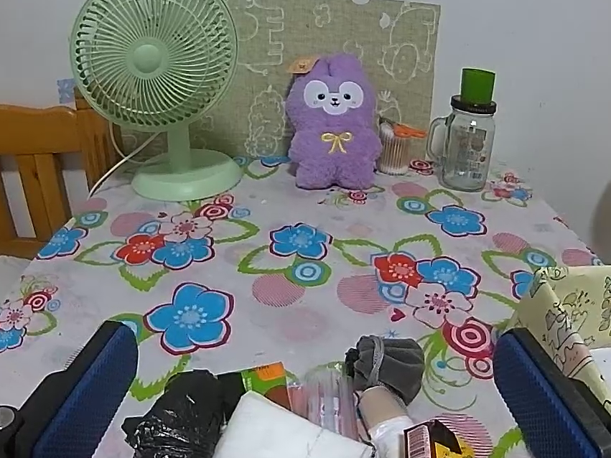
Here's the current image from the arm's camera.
Side to side, the width of the purple plush toy is about 0.120m.
The vector from the purple plush toy at 335,147 to the green lid at 474,79 has a length of 0.231m.
The green lid is at a depth of 0.603m.
The camera is separated from the purple plush toy by 0.633m.
